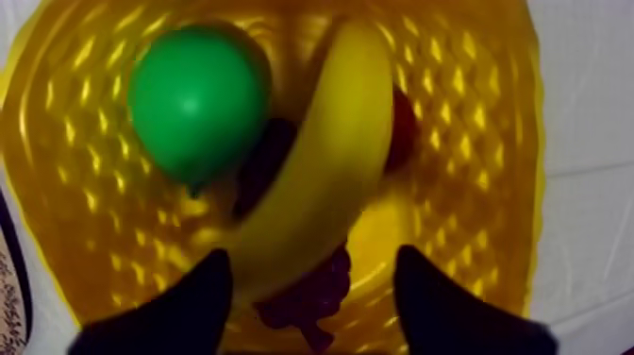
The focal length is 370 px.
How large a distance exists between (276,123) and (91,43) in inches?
3.81

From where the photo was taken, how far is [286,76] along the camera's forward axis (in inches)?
7.35

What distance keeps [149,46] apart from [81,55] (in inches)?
1.30

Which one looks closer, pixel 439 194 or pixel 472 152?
pixel 472 152

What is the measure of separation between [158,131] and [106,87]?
0.034 m

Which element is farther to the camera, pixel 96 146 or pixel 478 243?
pixel 478 243

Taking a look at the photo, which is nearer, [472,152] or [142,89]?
[142,89]

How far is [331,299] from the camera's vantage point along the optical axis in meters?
0.187

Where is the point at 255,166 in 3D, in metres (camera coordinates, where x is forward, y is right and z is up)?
(0.175, -0.035, 0.006)

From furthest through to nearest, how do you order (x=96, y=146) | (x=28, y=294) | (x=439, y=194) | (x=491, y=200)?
1. (x=28, y=294)
2. (x=439, y=194)
3. (x=491, y=200)
4. (x=96, y=146)

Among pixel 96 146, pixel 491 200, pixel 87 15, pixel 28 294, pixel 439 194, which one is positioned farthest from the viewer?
pixel 28 294

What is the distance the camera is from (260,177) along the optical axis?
0.175 meters

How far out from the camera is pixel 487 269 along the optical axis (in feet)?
0.529

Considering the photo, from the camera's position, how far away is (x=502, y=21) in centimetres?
10.6

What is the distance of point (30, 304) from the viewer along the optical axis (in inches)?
8.31

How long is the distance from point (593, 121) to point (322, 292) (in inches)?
9.34

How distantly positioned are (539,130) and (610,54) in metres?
0.200

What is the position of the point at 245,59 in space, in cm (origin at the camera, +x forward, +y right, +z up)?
(13.7, -3.2, 4.7)

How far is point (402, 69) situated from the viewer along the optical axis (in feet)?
0.601

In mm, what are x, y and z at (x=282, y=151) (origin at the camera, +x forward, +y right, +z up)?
(175, -22, 13)

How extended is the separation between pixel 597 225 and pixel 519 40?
0.250 m

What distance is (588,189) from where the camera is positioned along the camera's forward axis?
24.4cm

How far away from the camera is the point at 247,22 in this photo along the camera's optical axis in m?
0.169
